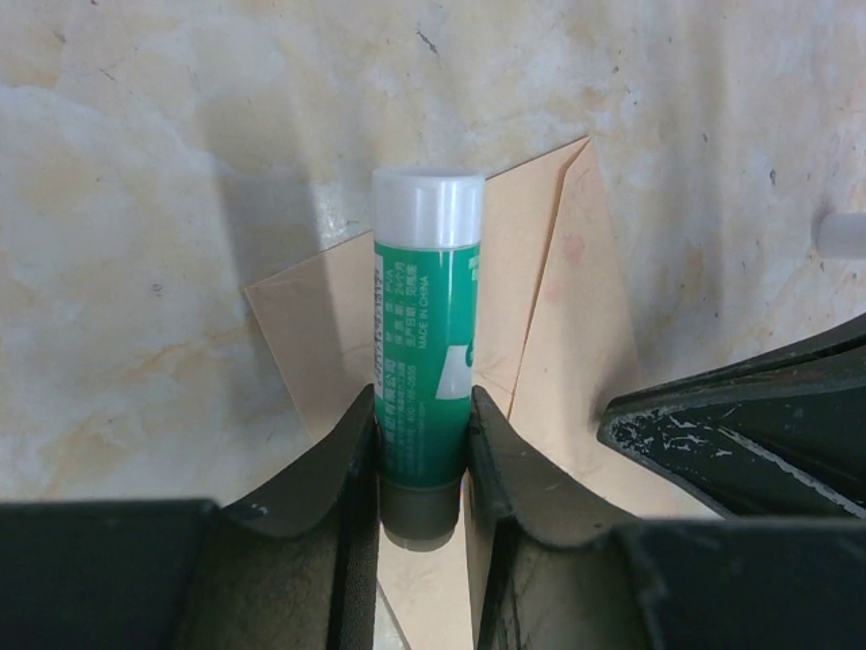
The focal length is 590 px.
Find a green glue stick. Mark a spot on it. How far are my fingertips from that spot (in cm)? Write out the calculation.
Where the fingertips would meet: pixel (424, 401), depth ≈ 14.9 cm
Green glue stick: pixel (429, 199), depth ≈ 9.5 cm
Ahead = object depth − fingertip depth = 9.5 − 14.9 = -5.4 cm
Right of the fingertips ≈ 0.1 cm
Down from the fingertips ≈ -4.0 cm
Straight-line distance = √(ahead² + right² + down²) = √((-5.4)² + 0.1² + (-4.0)²) = 6.7 cm
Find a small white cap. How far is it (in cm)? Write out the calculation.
Position in the image: (855, 233)
Opposite edges: (855, 213), (855, 259)
Apparent size = 259 − 213 = 46 px
Physical size ≈ 1.9 cm
Depth = focal length × physical size / apparent size = 590 × 1.9 / 46 = 24.4 cm
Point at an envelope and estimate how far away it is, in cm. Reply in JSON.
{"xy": [556, 355], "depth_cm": 18.2}
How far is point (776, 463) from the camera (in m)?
0.159
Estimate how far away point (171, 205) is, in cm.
12.4
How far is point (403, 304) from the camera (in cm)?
10.2
